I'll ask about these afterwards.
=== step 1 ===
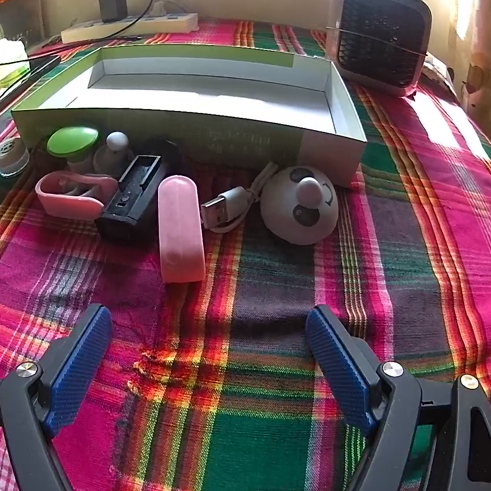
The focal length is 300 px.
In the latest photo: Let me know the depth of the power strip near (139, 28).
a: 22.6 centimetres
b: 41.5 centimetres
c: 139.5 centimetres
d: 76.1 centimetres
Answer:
b
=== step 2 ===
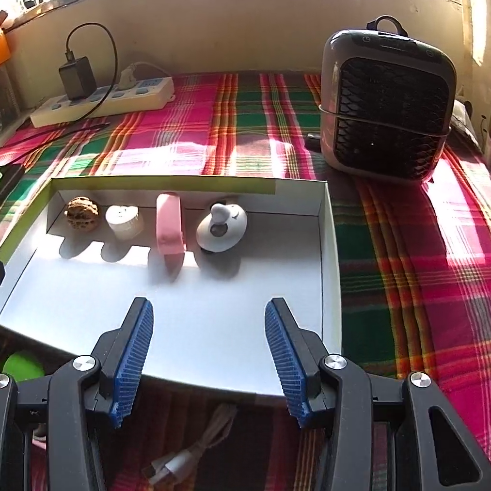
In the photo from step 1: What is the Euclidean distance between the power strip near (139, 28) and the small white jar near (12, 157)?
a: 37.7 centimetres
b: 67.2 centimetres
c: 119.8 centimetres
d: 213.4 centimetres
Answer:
a
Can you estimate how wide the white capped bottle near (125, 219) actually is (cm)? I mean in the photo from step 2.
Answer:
2.8 centimetres.
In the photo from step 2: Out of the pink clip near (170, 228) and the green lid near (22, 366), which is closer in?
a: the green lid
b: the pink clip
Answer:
a
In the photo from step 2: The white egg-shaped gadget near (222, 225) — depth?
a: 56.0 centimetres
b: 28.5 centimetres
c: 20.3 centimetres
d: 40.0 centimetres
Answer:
c
